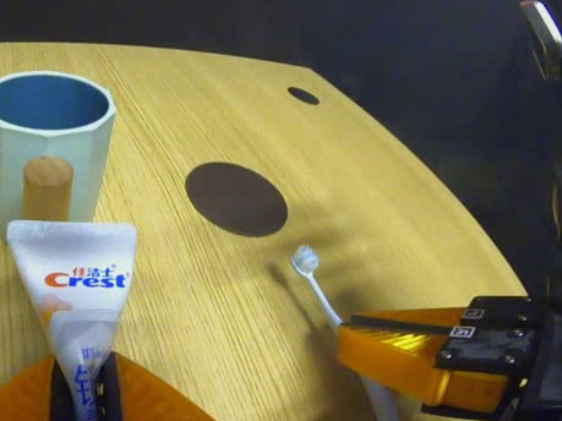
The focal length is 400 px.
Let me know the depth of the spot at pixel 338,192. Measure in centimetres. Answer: Close to 48.4 centimetres.
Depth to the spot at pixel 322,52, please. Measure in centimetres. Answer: I'd say 74.2 centimetres.
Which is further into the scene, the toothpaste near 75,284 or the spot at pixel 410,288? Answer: Probably the spot at pixel 410,288.
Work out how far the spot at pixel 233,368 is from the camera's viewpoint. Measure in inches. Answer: 10.0 inches, roughly.
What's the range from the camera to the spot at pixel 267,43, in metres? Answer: Close to 0.667 metres.
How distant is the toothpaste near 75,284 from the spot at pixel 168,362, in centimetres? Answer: I get 12.8 centimetres.
